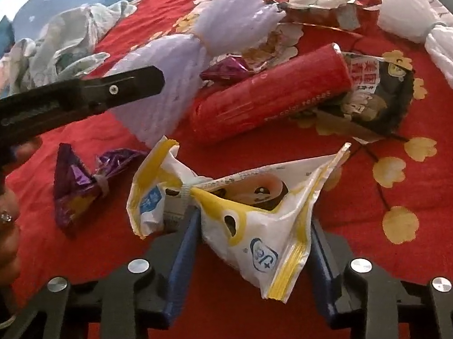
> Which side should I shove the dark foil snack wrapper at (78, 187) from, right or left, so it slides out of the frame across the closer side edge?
Right
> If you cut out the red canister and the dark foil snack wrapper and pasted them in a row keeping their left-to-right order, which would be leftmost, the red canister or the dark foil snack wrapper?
The dark foil snack wrapper
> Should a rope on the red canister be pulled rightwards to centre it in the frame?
No
